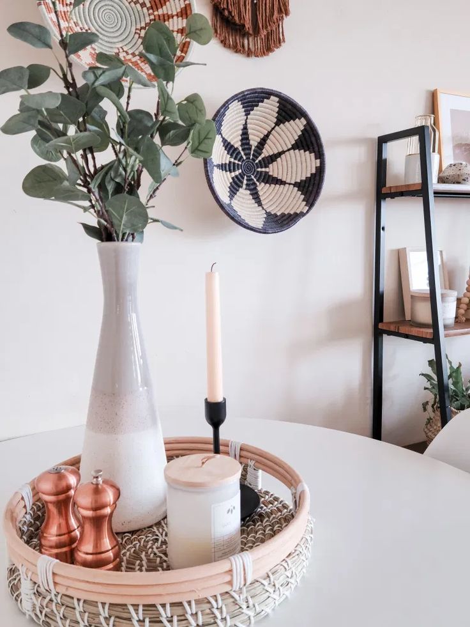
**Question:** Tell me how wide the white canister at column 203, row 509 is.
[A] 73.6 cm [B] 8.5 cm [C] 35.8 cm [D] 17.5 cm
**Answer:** [B] 8.5 cm

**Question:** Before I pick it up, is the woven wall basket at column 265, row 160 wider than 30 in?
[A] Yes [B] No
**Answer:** [B] No

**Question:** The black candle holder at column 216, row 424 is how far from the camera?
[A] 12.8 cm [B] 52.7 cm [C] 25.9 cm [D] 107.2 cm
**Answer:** [D] 107.2 cm

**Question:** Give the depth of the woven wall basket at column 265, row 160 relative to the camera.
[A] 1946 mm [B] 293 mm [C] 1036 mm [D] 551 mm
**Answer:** [A] 1946 mm

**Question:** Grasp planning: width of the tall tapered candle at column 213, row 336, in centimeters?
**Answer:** 1.9 cm

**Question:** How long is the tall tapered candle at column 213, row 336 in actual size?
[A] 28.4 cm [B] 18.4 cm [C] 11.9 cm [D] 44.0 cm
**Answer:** [B] 18.4 cm

